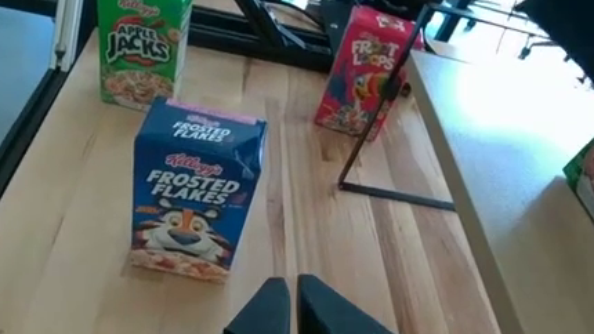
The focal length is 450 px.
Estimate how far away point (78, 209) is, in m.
0.35
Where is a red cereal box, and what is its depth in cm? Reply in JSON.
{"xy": [376, 35], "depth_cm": 42.5}
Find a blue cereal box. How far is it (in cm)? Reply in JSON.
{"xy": [198, 144], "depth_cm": 25.0}
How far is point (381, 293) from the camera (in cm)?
36.4
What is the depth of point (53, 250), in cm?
32.5
